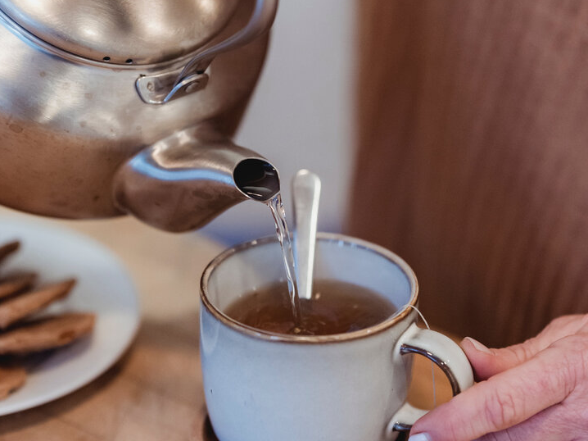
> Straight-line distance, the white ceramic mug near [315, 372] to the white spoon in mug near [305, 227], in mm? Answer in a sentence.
From the white ceramic mug near [315, 372] to the white spoon in mug near [305, 227] it is 95 millimetres.
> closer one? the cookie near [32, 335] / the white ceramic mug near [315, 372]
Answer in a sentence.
The cookie near [32, 335] and the white ceramic mug near [315, 372] differ in depth, and the closer of them is the white ceramic mug.
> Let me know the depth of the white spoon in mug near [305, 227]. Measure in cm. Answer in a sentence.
The z-distance from the camera to the white spoon in mug near [305, 227] is 62.7 centimetres.
